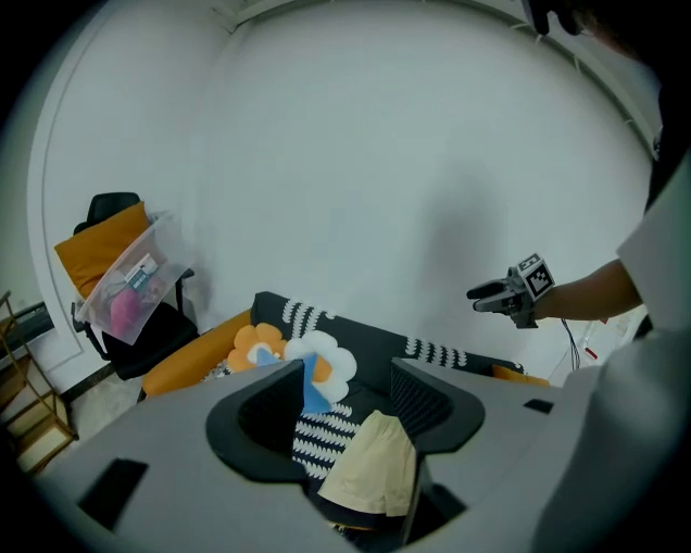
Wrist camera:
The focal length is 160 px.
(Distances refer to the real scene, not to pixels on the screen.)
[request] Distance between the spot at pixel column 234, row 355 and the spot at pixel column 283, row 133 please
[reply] 1.052 meters
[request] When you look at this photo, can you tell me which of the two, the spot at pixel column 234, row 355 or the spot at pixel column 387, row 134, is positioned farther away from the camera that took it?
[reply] the spot at pixel column 234, row 355
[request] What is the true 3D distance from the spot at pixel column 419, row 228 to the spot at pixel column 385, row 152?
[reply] 0.333 meters
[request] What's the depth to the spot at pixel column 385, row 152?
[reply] 0.547 meters
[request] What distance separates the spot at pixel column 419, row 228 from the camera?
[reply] 0.592 meters
